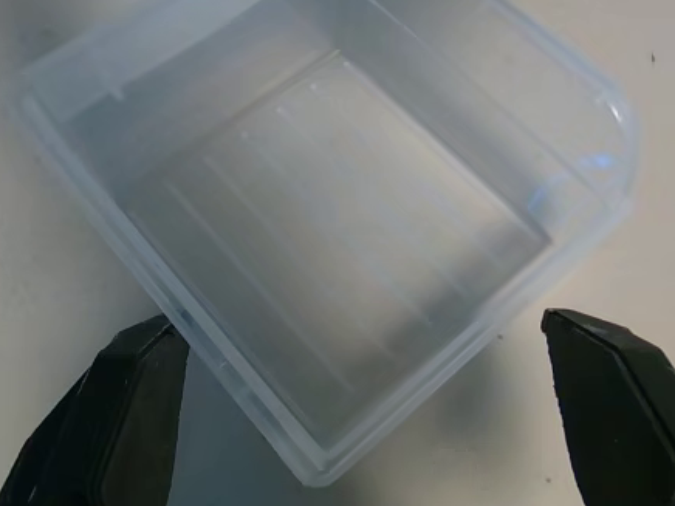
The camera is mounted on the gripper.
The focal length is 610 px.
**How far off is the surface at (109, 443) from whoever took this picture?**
approximately 8.5 cm

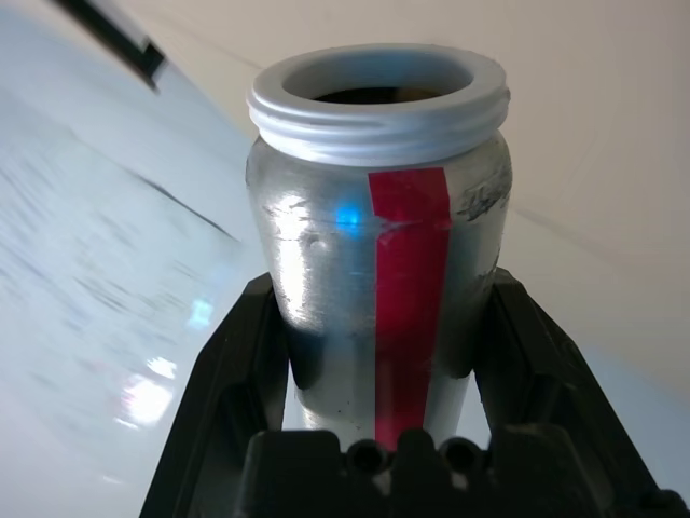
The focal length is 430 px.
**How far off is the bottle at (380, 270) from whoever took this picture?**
approximately 7.3 cm

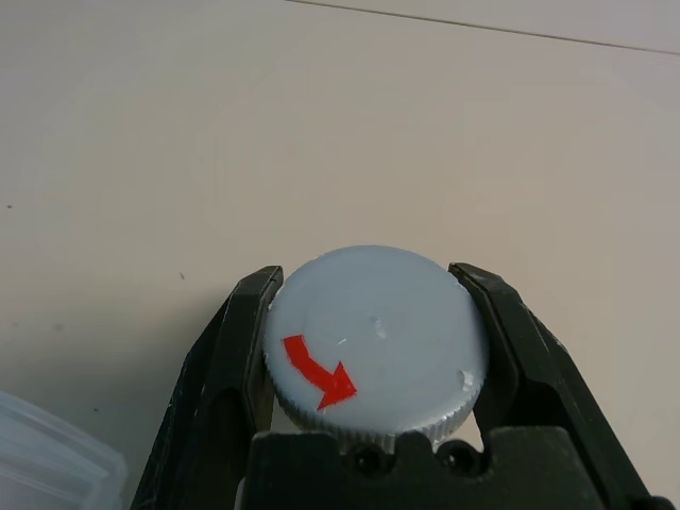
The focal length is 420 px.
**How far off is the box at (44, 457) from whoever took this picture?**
approximately 11.9 cm

